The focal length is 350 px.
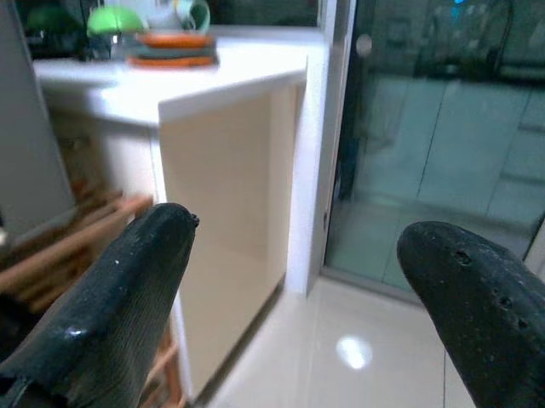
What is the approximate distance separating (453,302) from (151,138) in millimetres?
499

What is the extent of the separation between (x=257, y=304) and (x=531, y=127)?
32.57 inches

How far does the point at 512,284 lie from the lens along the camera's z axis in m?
0.066

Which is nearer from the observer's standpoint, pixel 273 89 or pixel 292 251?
pixel 273 89

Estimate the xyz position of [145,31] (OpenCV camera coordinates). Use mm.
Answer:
(-325, -428, 852)

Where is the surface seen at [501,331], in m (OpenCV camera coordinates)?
(0.041, 0.024, 0.063)

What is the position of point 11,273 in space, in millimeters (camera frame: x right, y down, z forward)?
(-294, 79, 381)

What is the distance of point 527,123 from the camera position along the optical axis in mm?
834

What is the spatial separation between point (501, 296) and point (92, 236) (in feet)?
1.639

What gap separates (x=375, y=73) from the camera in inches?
34.55

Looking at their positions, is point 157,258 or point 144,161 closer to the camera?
point 157,258

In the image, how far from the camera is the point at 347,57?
87.0 centimetres

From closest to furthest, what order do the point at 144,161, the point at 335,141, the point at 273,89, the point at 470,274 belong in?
the point at 470,274
the point at 144,161
the point at 273,89
the point at 335,141

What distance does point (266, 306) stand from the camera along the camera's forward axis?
1088mm

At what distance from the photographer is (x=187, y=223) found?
91mm

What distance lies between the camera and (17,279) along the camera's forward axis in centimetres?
38.6

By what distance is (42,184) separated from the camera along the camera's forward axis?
405 mm

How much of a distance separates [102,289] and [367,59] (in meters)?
0.926

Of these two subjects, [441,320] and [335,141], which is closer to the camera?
[441,320]

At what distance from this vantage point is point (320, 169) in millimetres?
931

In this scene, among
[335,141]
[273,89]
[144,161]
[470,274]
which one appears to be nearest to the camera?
[470,274]

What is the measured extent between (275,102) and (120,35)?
443 millimetres

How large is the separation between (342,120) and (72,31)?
0.756 meters
